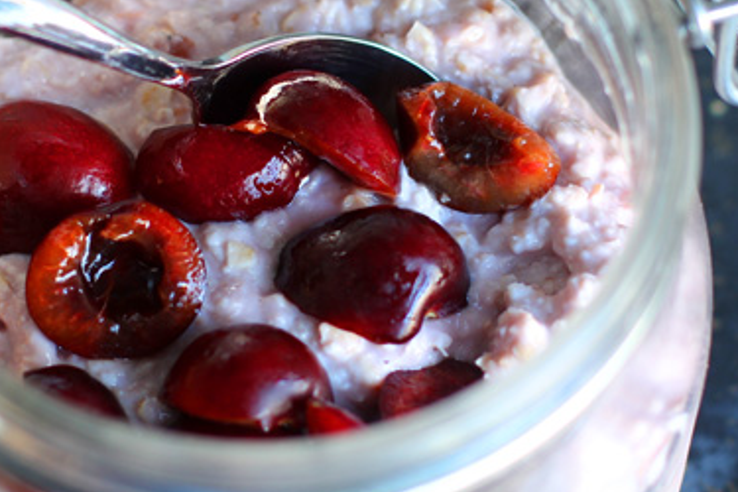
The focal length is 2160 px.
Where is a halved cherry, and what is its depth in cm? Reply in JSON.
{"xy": [374, 272], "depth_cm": 25.8}
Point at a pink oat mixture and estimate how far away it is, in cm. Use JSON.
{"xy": [243, 256], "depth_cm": 26.8}
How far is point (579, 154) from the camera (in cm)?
27.5
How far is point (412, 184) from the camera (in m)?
0.275
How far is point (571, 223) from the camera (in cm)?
26.9
